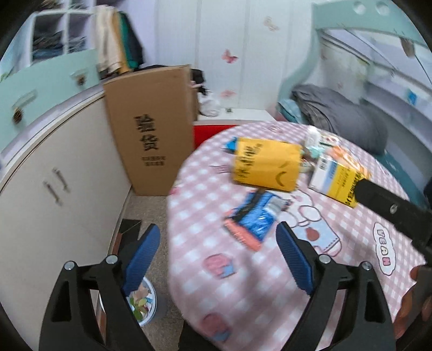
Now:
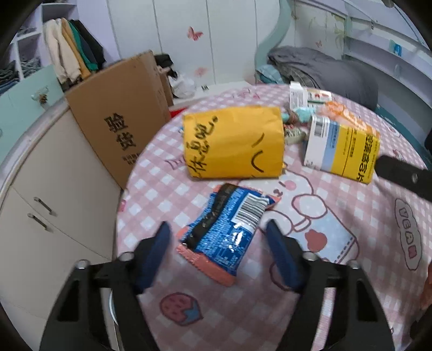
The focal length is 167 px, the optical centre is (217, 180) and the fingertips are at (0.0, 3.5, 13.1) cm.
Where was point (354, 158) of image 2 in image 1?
[345, 188]
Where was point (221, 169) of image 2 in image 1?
[255, 179]
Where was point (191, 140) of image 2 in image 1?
[240, 155]
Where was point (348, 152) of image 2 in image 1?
[341, 183]
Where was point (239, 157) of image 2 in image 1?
[268, 173]
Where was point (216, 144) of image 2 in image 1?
[256, 162]
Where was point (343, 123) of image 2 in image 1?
[341, 162]
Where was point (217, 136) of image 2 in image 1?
[259, 156]
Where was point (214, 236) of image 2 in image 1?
[251, 216]
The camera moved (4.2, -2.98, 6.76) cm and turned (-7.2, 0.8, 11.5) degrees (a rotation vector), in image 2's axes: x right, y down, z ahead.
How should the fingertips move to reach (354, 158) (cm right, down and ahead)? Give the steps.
Match in image 1: (345, 188)
Lens distortion: too large to triangulate
Estimated depth ≈ 13.6 cm
Right of the camera ≈ 15.1 cm
Down from the camera ≈ -2.4 cm
From the fingertips = (right, down, depth) - fingertips = (15.1, -2.4, 13.6) - (0.0, 3.5, 13.1) = (15.1, -5.9, 0.5) cm
Is that point where the fingertips would close? no
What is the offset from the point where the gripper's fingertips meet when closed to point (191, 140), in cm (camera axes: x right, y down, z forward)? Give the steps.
Match in image 1: (240, 155)
Lens distortion: small
With the camera's turn undone = (240, 155) rotated by (7.2, -0.8, -11.5) degrees = (231, 129)
Disparity in x = 231 - 191 = 40 px
Pixels from centre = 231 - 217 = 14 px
Depth = (focal length × move right - pixels from centre × move ahead) / disparity = (167 × 4.2 - 14 × 6.76) / 40 = (701.4 - 94.64) / 40 = 606.76 / 40 = 15.2 cm
Right of the camera ≈ -2.4 cm
Down from the camera ≈ -3.8 cm
From the fingertips = (right, down, depth) - fingertips = (-2.4, -3.8, 15.2) - (0.0, 3.5, 13.1) = (-2.4, -7.3, 2.1) cm
Is that point where the fingertips would close? no
